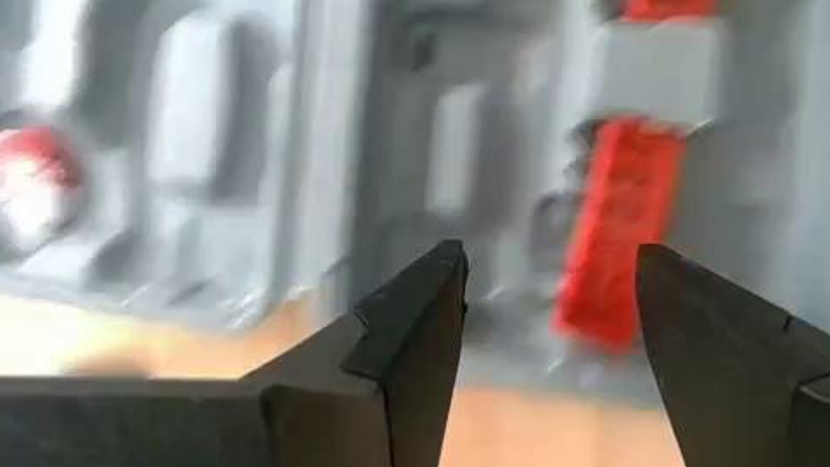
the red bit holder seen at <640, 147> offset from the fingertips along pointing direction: 0.027 m
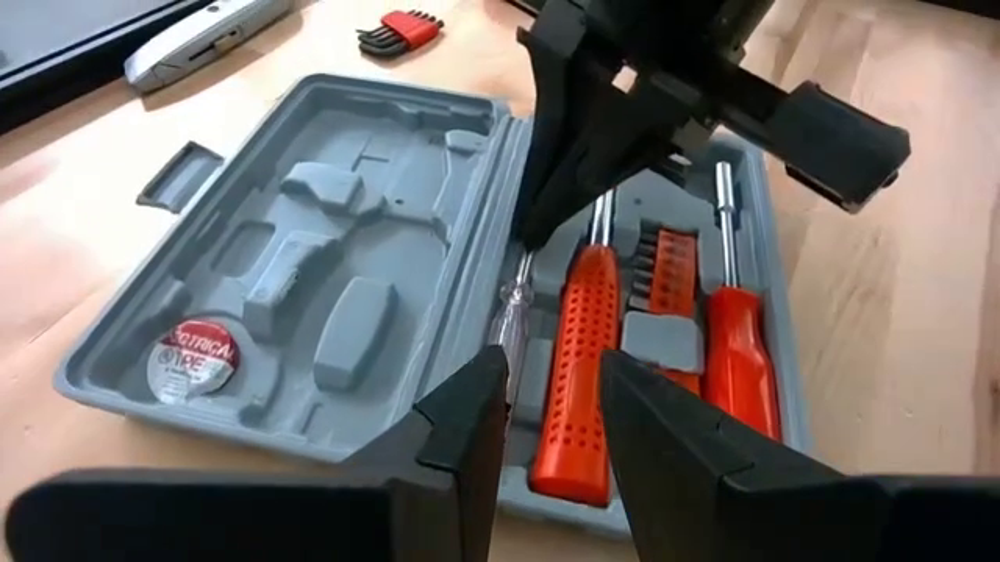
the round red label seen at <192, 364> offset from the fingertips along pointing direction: 0.074 m
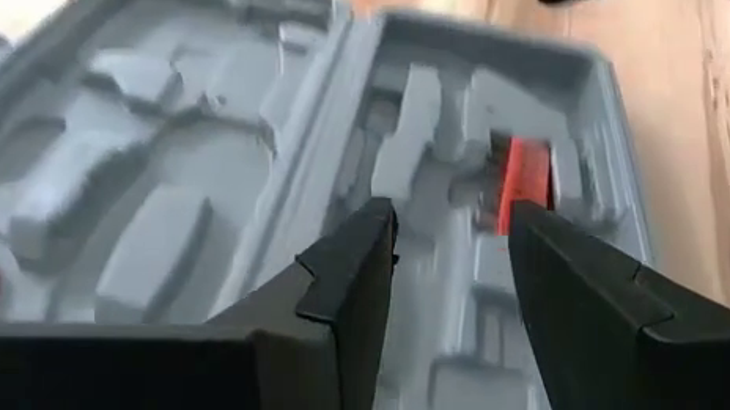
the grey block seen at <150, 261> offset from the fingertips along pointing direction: 0.050 m
